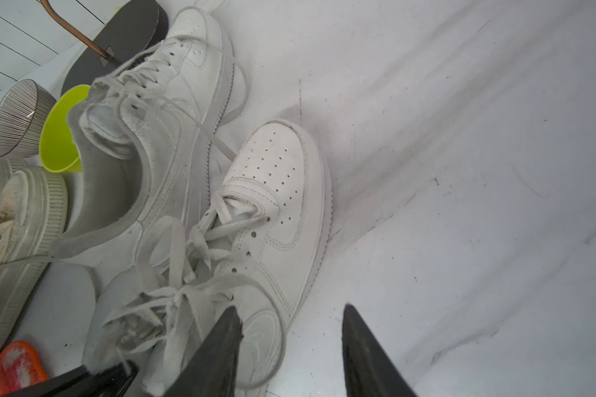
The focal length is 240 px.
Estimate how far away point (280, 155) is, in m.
0.199
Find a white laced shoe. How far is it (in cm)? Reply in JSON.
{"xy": [145, 122], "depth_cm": 19.3}
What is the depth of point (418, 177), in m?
0.205
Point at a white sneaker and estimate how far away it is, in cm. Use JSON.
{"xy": [256, 243], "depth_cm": 17.4}
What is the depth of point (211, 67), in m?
0.263
